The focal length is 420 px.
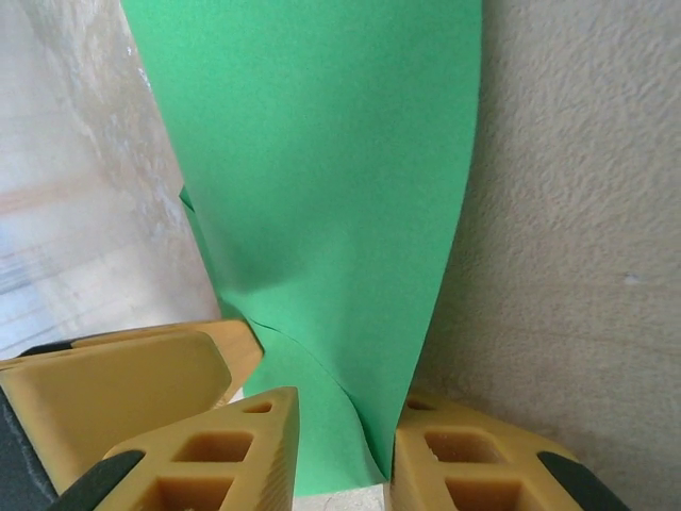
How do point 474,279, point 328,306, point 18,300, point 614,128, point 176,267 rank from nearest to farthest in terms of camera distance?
point 614,128, point 474,279, point 328,306, point 176,267, point 18,300

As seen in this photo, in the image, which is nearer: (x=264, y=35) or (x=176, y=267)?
(x=264, y=35)

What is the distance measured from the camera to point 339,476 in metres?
0.12

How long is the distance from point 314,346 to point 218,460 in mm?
43

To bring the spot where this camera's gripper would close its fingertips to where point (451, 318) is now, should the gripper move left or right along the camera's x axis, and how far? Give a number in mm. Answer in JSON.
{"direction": "right", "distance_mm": 21}

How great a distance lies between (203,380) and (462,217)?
0.223 feet

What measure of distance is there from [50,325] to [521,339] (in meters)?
0.70

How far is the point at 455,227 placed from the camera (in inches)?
2.78

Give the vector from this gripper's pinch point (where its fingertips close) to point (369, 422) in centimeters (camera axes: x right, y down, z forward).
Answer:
(0.7, 0.5, 0.3)

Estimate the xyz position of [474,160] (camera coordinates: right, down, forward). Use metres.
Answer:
(0.021, -0.014, 0.065)

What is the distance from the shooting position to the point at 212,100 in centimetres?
10.2

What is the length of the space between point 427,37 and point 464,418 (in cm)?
6.3

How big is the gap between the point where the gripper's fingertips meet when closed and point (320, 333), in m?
0.02

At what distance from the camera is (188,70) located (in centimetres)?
10.3

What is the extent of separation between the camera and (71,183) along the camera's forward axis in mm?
230

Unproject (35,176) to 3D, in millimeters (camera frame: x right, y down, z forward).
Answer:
(-210, -53, 288)

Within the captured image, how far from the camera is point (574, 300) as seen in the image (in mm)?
63

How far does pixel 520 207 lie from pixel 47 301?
1.978 feet

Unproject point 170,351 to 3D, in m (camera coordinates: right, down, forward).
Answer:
(-0.037, 0.022, 0.093)

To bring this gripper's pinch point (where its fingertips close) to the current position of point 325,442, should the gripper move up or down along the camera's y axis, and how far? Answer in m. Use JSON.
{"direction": "down", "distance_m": 0.019}

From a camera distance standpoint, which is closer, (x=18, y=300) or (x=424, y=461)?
(x=424, y=461)

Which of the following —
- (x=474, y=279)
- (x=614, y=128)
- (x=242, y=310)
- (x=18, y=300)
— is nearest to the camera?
(x=614, y=128)

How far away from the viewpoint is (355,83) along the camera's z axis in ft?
0.24

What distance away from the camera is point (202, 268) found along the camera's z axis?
15.2 cm

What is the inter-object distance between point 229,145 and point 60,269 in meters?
0.34

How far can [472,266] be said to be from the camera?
0.239 ft

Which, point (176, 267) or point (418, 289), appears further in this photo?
point (176, 267)
